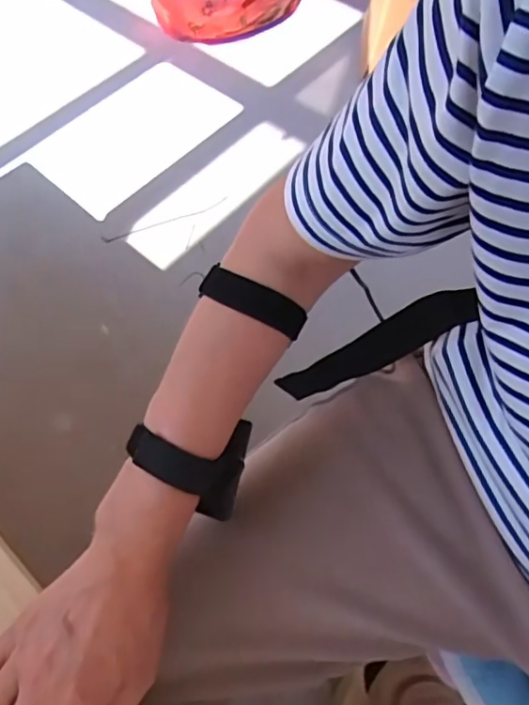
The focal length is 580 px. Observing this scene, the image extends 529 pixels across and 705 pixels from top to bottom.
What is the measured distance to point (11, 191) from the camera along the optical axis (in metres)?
1.13

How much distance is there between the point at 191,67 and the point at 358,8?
1.749ft

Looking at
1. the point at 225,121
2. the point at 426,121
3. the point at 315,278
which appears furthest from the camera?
the point at 225,121

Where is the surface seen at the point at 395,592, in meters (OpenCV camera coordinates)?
(0.086, 0.161, 0.423)

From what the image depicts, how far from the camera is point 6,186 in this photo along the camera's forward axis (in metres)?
1.14

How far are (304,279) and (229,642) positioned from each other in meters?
0.25

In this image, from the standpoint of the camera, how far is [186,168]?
124.5 centimetres

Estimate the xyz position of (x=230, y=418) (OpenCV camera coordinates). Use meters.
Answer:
(-0.022, 0.039, 0.366)

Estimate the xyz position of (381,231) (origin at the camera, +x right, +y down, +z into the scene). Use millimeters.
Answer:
(57, -61, 287)

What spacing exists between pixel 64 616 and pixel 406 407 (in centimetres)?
26.7

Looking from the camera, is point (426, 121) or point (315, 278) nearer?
point (426, 121)

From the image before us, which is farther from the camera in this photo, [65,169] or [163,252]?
[65,169]

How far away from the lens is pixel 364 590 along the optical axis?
0.42m

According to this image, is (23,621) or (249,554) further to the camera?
(249,554)

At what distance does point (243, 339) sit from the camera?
0.35 m

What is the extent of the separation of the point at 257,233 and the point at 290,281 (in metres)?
0.04

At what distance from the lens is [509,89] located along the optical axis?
0.19 metres

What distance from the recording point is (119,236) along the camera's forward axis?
116.3 cm

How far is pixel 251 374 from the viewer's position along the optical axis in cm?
36.6

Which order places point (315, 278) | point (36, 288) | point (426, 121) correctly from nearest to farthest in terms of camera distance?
point (426, 121) < point (315, 278) < point (36, 288)

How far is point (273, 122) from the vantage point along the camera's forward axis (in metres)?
1.32

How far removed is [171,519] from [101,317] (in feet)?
2.73

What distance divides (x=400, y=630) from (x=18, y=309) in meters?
0.92
